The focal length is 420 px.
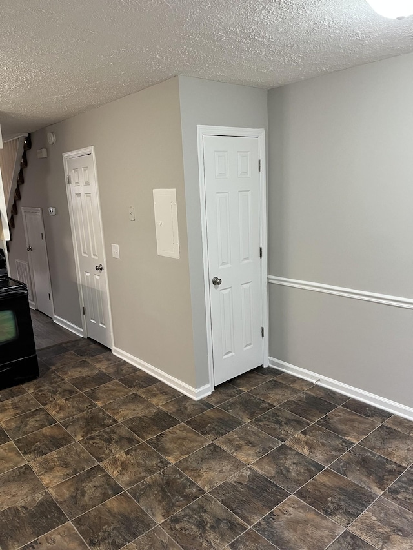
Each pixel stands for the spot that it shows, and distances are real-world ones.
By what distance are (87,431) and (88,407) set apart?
0.36m

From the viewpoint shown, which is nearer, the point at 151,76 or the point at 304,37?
the point at 304,37

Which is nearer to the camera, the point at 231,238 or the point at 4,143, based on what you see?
the point at 231,238

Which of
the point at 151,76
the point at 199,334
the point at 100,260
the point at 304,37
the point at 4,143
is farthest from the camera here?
the point at 4,143

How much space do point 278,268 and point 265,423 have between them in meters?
1.29

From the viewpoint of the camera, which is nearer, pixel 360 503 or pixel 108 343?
pixel 360 503

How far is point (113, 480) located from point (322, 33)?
2.66m

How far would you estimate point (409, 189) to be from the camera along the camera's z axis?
2.67 m

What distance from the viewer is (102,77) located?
8.84ft

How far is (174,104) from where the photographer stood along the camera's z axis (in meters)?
2.88

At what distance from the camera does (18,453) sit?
2.72 m

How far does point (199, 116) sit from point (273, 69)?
22.7 inches

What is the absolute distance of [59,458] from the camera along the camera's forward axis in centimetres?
265

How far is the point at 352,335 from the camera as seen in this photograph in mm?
3145

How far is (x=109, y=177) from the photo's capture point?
12.3 feet

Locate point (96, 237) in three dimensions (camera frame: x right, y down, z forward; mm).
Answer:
(-1093, -372, 4160)

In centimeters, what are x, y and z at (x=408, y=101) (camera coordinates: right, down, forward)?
(125, -108, 260)

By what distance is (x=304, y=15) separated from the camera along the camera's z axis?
183 centimetres

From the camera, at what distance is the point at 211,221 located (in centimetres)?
317

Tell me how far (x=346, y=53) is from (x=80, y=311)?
144 inches

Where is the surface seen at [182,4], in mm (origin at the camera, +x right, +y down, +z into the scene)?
(-92, -1056, 1631)

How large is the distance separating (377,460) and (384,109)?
2193 mm

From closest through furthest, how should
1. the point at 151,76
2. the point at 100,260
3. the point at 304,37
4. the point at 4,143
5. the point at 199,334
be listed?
the point at 304,37, the point at 151,76, the point at 199,334, the point at 100,260, the point at 4,143
